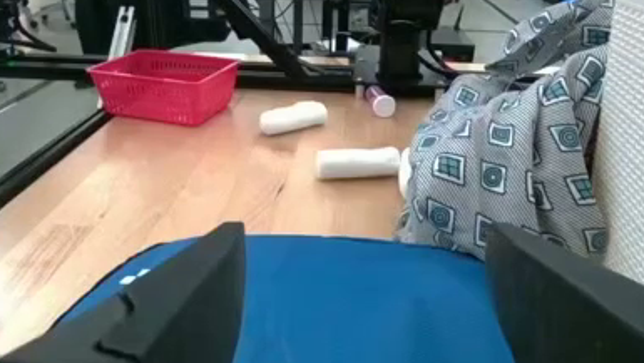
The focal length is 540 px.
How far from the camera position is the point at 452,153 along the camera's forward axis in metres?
0.322

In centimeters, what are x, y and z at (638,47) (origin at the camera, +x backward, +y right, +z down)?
(-26.0, 15.4, -6.5)

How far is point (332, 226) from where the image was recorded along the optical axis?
44.0cm

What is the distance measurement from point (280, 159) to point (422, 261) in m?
0.273

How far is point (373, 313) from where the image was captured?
0.265 metres

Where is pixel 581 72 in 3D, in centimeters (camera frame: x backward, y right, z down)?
(-31.9, 15.4, -6.5)

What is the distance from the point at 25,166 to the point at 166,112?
158 millimetres

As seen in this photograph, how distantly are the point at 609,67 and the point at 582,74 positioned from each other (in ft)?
0.074

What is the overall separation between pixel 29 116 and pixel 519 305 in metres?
3.169

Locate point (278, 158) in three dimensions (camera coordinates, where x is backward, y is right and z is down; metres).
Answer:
(-0.557, -0.045, -0.024)

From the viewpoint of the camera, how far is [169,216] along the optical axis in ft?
1.475

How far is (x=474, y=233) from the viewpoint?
311mm

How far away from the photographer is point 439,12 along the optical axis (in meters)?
0.688

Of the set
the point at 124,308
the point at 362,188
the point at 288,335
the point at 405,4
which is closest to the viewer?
the point at 124,308

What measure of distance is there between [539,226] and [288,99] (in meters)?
0.471

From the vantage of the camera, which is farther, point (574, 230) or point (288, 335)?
point (574, 230)

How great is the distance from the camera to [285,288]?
28.3 cm

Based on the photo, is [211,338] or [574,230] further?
[574,230]

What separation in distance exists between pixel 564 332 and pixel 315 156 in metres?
0.482

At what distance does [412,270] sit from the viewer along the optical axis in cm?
30.0

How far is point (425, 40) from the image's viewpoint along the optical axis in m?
0.723

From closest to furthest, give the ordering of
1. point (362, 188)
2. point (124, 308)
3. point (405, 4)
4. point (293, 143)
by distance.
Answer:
1. point (124, 308)
2. point (362, 188)
3. point (293, 143)
4. point (405, 4)

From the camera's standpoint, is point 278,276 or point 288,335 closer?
point 288,335
